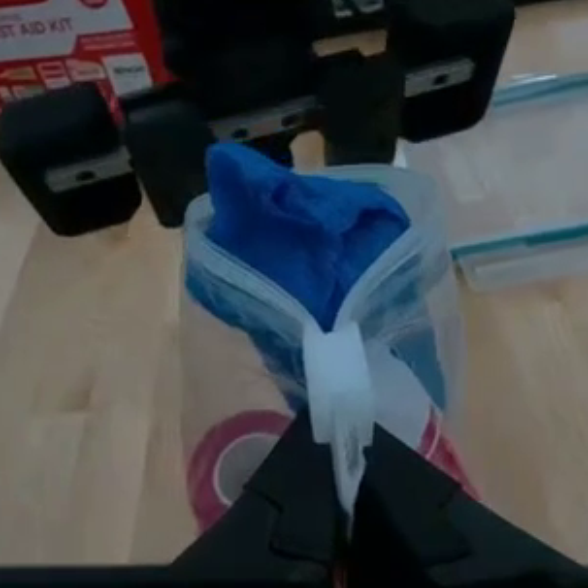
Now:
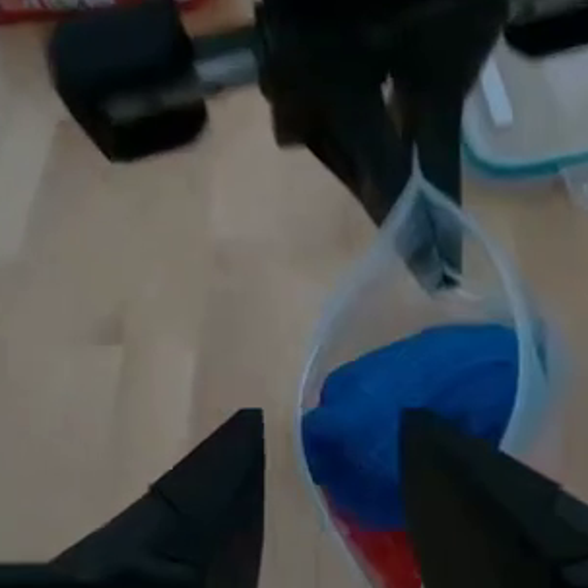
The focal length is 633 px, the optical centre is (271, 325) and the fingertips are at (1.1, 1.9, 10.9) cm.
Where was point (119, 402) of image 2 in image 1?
[81, 463]
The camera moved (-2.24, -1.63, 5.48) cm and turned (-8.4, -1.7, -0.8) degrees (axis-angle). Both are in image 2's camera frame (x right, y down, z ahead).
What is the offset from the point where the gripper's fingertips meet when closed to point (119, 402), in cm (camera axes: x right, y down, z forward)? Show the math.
In image 1: (81, 463)
Lens distortion: small
Without the rotation = (81, 463) rotated by (8.4, 1.7, 0.8) degrees = (104, 365)
Disparity in y = 365 - 402 = -37 px
Pixels from centre = 365 - 325 = 40 px
Depth = (focal length * move down - pixels from centre * move ahead) / disparity = (633 * (-1.63) - 40 * 5.48) / (-37) = (-1031.79 - 219.2) / (-37) = -1250.99 / (-37) = 33.8 cm
Right of the camera = (x - centre x) * depth / focal length = (119 - 271) * 33.8 / 633 = -8.1 cm
Down from the camera = (y - centre y) * depth / focal length = (402 - 325) * 33.8 / 633 = 4.1 cm
Offset = (right, down, depth) - fingertips = (-8.1, 4.1, 33.8) - (1.1, 1.9, 10.9) = (-9.2, 2.2, 22.9) cm
Between the fingers? no
